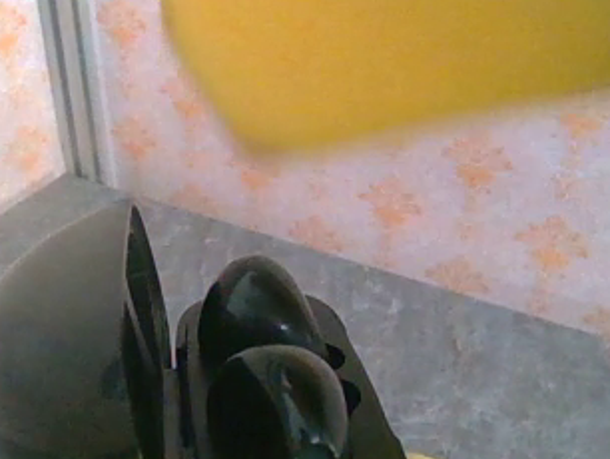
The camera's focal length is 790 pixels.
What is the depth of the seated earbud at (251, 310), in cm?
8.9
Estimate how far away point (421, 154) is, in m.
0.666
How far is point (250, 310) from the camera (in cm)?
8.5
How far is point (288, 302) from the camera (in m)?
0.086
